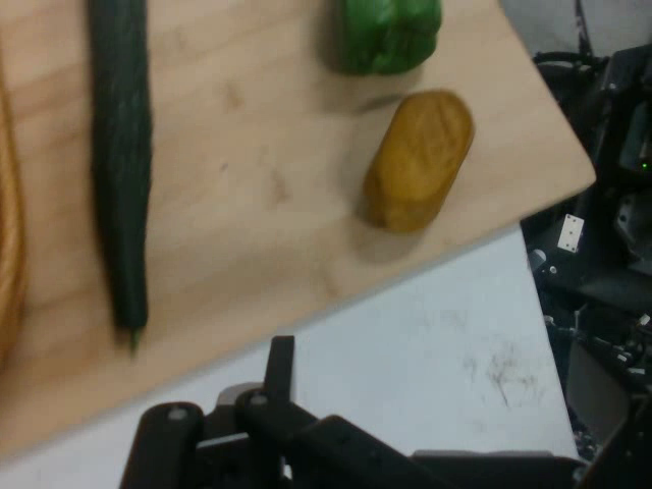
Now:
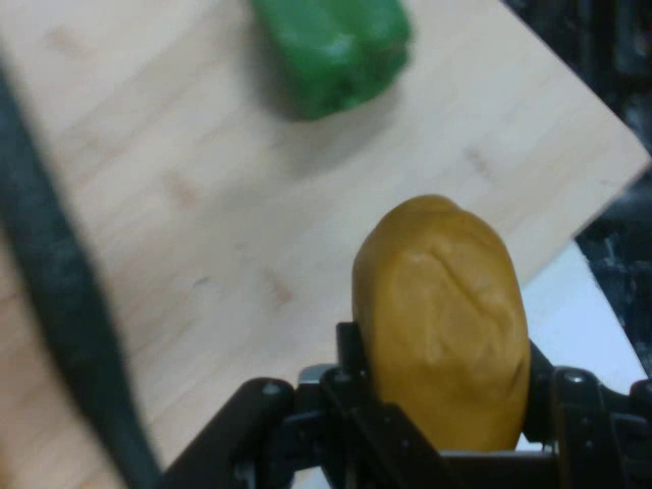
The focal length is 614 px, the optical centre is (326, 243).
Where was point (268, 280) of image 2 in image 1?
[276, 180]
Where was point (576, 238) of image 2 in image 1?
[524, 226]
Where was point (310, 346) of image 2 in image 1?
[291, 238]
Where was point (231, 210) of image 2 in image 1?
[267, 122]
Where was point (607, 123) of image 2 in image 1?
[575, 148]
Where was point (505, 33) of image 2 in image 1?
[516, 60]
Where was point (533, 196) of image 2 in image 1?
[500, 182]
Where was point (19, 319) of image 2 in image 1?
[84, 148]
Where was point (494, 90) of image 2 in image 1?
[495, 97]
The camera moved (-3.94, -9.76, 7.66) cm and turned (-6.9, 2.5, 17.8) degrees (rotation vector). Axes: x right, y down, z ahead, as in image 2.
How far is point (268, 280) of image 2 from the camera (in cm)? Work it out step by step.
Match in image 1: (276, 180)
Lens distortion: small
With the camera's turn undone = (276, 180) rotated by (6.9, -2.5, -17.8) degrees = (219, 128)
Shift in y = 128 − 280 = -152 px
Pixels from centre = 128 − 243 = -115 px
Depth = (focal length × move down − pixels from centre × move ahead) ÷ shift = (614 × (-9.76) − (-115) × 7.66) ÷ (-152) = (-5992.64 − (-880.9)) ÷ (-152) = -5111.74 ÷ (-152) = 33.6 cm
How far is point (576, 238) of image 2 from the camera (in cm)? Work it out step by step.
Match in image 1: (524, 226)
Lens distortion: small
With the camera's turn undone = (524, 226) rotated by (6.9, -2.5, -17.8) degrees = (472, 97)
Shift in y = 97 − 238 = -141 px
Pixels from centre = 97 − 243 = -146 px
Depth = (focal length × move down − pixels from centre × move ahead) ÷ shift = (614 × (-9.76) − (-146) × 7.66) ÷ (-141) = (-5992.64 − (-1118.36)) ÷ (-141) = -4874.28 ÷ (-141) = 34.6 cm
